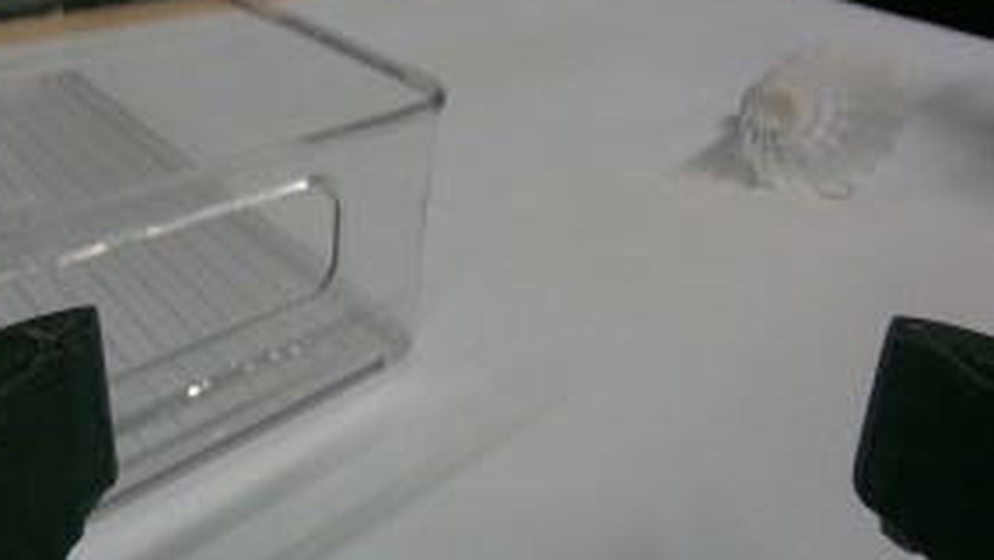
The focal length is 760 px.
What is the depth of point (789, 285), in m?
0.27
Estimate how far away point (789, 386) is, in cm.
22.6
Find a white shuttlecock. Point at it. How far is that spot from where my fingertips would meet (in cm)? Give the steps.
Where the fingertips would meet: at (478, 362), depth ≈ 11.4 cm
White shuttlecock: at (824, 110), depth ≈ 32.2 cm
Forward = object depth − fingertip depth = 32.2 − 11.4 = 20.8 cm
Right of the fingertips ≈ 16.6 cm
Down from the fingertips ≈ -9.4 cm
Total distance = √(forward² + right² + down²) = √(20.8² + 16.6² + (-9.4)²) = 28.2 cm
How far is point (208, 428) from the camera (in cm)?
18.3
